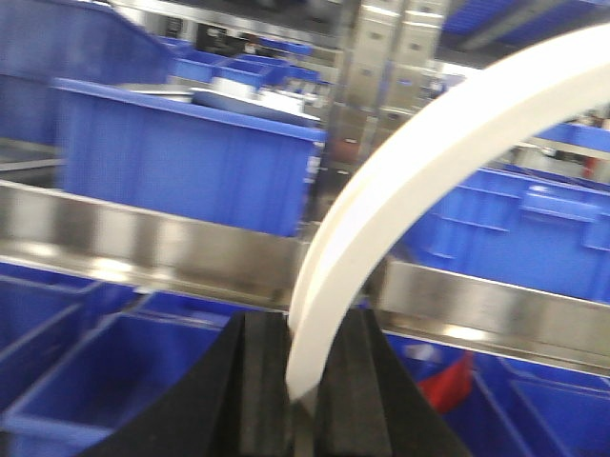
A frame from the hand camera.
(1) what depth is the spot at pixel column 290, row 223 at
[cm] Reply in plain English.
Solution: The camera is separated from the spot at pixel column 290, row 223 by 64.6 cm.
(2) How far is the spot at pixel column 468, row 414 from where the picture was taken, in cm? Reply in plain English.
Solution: The spot at pixel column 468, row 414 has a depth from the camera of 100.4 cm.
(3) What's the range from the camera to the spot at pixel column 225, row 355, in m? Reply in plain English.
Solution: From where the picture was taken, the spot at pixel column 225, row 355 is about 0.094 m away.
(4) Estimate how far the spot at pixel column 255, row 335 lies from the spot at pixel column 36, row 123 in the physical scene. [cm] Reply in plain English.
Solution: Taking depth into account, the spot at pixel column 36, row 123 and the spot at pixel column 255, row 335 are 95.0 cm apart.
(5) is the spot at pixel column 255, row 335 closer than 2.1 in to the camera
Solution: no
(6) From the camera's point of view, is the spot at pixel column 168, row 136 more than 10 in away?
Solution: yes
